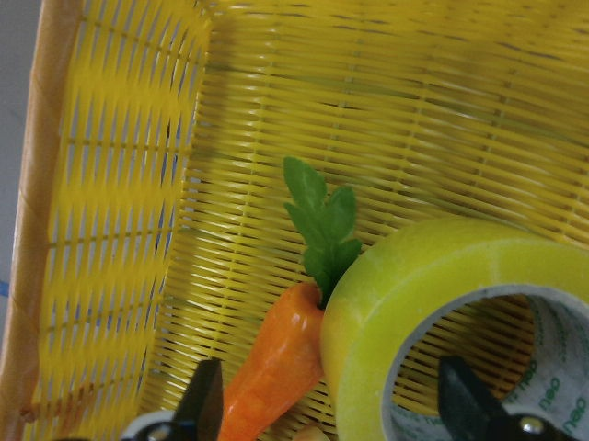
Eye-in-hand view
[INFO] the spot at pixel (28,195) distance from lens (millimetres): 167
[INFO] dist the spot at pixel (28,195) to the spot at pixel (50,162) (millimetres): 16
[INFO] the spot at pixel (477,223) z-depth (millimetres): 165
[INFO] range the spot at pixel (173,207) to the spot at pixel (291,211) (millimetres): 63
[INFO] far object the spot at pixel (291,211) vs the spot at pixel (29,21): spot at pixel (29,21)
[INFO] camera-to-spot at pixel (173,207) distance (millimetres): 222
